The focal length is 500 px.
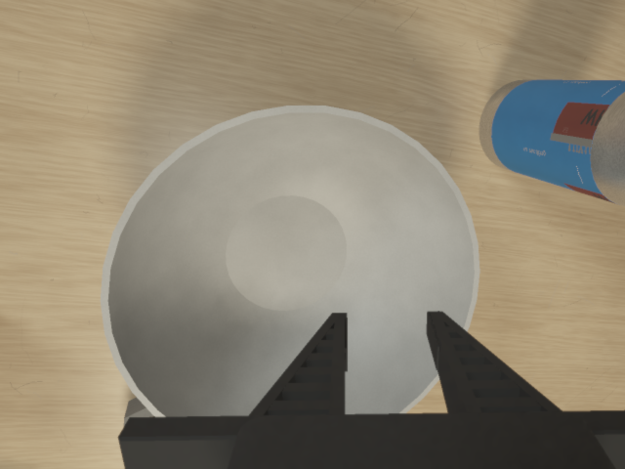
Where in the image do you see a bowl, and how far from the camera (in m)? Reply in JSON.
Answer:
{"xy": [285, 262], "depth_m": 0.299}

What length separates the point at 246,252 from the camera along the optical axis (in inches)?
11.51

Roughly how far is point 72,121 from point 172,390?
0.143 metres

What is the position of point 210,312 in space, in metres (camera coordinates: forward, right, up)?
(0.291, -0.058, -0.044)

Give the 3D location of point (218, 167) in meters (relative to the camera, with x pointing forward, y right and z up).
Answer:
(0.256, -0.047, 0.033)

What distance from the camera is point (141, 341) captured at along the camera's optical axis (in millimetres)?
249

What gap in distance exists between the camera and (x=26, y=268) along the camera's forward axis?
0.908 ft

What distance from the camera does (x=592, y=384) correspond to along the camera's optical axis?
38.0 centimetres

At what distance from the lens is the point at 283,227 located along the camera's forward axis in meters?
0.292

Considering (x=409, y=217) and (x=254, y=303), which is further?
(x=254, y=303)

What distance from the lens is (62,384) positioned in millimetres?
299

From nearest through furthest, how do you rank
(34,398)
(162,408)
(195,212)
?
(162,408) < (195,212) < (34,398)

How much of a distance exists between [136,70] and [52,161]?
0.063 meters

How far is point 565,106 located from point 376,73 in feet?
0.335

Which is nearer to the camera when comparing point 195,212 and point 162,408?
point 162,408

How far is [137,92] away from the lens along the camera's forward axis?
0.261m

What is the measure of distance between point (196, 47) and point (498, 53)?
17.1 cm

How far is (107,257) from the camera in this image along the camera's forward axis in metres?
0.214
